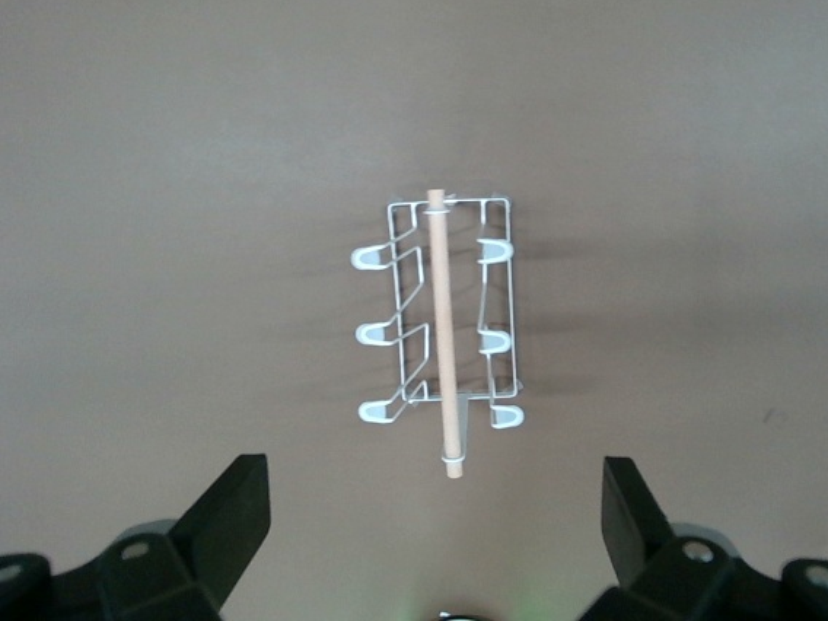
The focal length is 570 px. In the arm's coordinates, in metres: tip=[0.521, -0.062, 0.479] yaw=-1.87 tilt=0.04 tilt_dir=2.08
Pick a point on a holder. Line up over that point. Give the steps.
Holder: pixel (439, 337)
Going straight down, the gripper lands at: (475, 281)
Offset right in the image ~ -0.026 m
Offset up in the image ~ -0.025 m
Image right, in the arm's axes = (cos(yaw), sin(yaw)) = (cos(-1.87), sin(-1.87)) = (-0.295, -0.956)
Image up, in the arm's axes = (-sin(yaw), cos(yaw)) = (0.956, -0.295)
Move = offset right * image right + offset up * image up = -0.026 * (-0.295, -0.956) + (-0.025) * (0.956, -0.295) = (-0.016, 0.032) m
Target = tip + move = (0.521, -0.062) + (-0.016, 0.032) = (0.505, -0.030) m
Length of the move = sqrt((-0.016)**2 + 0.032**2) = 0.036 m
Lined up already (within 0.02 m)? 0.036 >= 0.02, so no
